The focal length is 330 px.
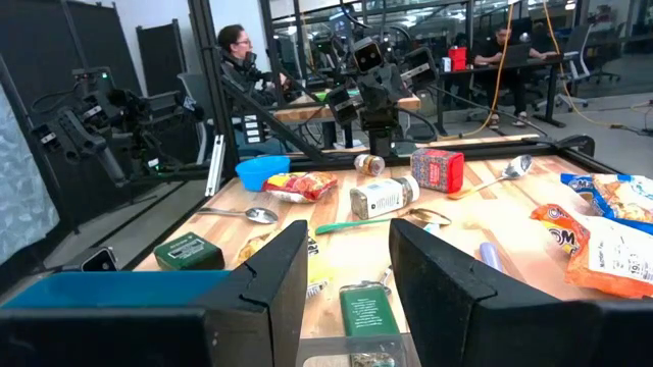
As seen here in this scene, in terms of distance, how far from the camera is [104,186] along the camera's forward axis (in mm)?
2743

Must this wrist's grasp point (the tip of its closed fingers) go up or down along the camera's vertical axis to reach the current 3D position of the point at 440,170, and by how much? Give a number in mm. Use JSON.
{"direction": "up", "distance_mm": 37}

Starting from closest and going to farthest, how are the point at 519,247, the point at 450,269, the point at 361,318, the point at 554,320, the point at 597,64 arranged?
the point at 554,320 → the point at 450,269 → the point at 361,318 → the point at 519,247 → the point at 597,64

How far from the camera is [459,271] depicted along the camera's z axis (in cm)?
6.9

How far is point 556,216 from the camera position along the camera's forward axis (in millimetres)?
381

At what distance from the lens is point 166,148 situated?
3.601ft

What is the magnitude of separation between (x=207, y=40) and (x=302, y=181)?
0.38m

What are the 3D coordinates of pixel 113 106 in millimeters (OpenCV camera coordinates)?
(-443, -157, 689)

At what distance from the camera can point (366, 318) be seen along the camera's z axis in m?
0.28

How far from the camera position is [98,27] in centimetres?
277.5

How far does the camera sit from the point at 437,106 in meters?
4.68

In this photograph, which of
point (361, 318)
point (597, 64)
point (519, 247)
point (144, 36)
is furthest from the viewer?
point (597, 64)

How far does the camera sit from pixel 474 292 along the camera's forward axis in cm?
6.1

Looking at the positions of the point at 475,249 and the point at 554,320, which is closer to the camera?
the point at 554,320

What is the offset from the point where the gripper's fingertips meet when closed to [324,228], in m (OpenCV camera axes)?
(-0.011, 0.053, 0.394)

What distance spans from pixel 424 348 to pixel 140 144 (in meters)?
0.87

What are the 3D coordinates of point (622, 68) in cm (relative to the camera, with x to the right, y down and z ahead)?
(389.1, -147.1, 429.1)

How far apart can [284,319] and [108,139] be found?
0.79 meters

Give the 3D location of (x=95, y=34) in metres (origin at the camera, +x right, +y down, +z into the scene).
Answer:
(-1.919, -1.230, 2.739)

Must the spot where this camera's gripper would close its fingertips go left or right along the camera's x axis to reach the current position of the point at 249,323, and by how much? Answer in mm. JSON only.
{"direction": "left", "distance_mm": 22}

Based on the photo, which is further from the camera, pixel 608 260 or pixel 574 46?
pixel 574 46

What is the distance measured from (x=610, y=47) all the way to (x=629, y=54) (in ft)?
0.78

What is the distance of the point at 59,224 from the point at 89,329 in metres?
2.92

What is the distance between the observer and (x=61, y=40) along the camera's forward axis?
2.40 metres

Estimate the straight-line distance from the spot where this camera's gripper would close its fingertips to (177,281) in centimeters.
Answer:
28.1

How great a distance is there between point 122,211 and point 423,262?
3278 mm

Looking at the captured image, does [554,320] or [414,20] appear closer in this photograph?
[554,320]
